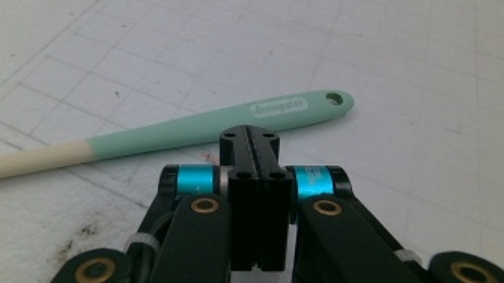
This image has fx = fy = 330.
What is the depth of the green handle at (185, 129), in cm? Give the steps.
Physical size ≈ 10.8 cm
Opposite edges: (90, 145), (352, 101)
Apparent size = sqrt((352 - 90)^2 + (145 - 101)^2) = 266 px
Depth = focal length * physical size / apparent size = 330 * 10.8 / 266 = 13.4 cm
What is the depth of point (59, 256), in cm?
10.5
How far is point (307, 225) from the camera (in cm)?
6.7
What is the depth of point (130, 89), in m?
0.147
